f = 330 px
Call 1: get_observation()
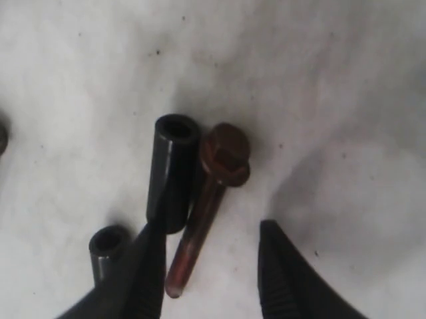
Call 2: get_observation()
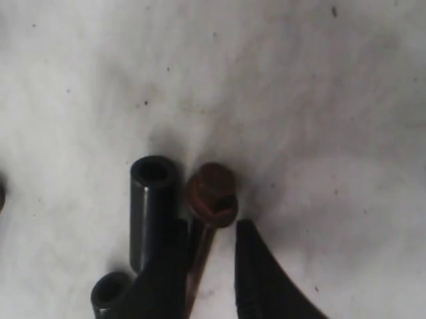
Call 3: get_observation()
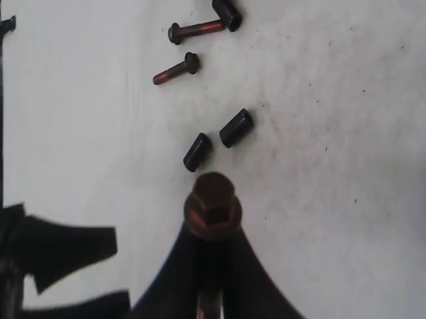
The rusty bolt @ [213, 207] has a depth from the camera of 3.6 inches.
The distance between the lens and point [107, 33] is 16.5 inches.
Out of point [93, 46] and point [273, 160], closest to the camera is point [273, 160].
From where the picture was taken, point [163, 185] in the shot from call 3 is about 14.9 inches away.
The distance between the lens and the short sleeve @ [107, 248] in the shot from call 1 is 5.0 inches.
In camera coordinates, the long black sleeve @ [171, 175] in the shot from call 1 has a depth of 3.9 inches.
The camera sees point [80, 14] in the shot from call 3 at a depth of 17.6 inches.
